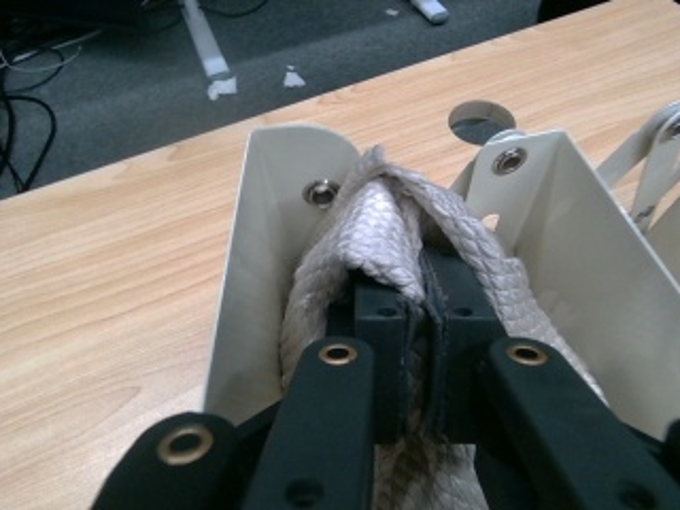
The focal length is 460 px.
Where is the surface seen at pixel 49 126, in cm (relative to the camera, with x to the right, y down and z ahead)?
(-81.1, -36.0, 132.1)

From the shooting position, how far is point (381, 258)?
0.09m

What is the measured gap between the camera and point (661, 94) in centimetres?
34.8

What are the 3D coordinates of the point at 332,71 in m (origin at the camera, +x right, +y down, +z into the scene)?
(-0.020, -0.546, 1.372)

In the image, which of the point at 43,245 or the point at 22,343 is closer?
the point at 22,343

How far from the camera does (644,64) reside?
14.53 inches

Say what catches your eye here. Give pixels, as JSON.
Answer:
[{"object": "metal rack", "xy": [260, 245]}, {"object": "pale woven cloth", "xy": [392, 228]}]

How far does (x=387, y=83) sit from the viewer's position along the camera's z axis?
1.224 feet

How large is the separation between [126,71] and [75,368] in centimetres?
143.1

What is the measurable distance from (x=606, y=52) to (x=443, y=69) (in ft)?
0.47

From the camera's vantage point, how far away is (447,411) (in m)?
0.08

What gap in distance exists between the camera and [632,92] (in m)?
0.35

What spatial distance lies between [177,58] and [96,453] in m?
1.47

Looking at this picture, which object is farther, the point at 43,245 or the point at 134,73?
the point at 134,73

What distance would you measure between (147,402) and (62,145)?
127.3 cm

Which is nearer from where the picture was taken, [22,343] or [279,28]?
[22,343]

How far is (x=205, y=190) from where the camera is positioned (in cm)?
32.2

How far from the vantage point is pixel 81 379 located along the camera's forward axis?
0.25 meters
